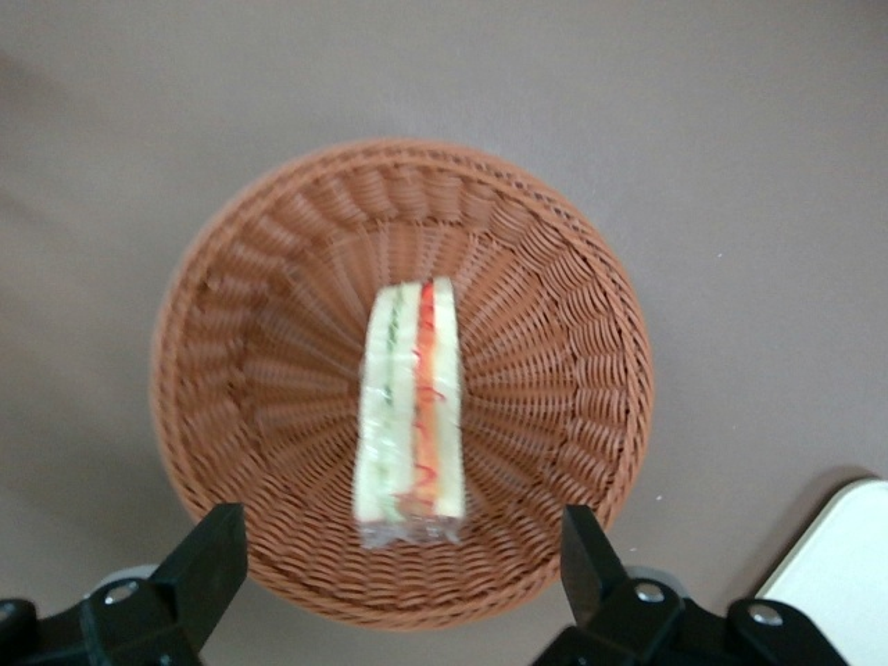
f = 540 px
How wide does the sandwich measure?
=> About 5.1 cm
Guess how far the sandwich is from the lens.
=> About 26.0 cm
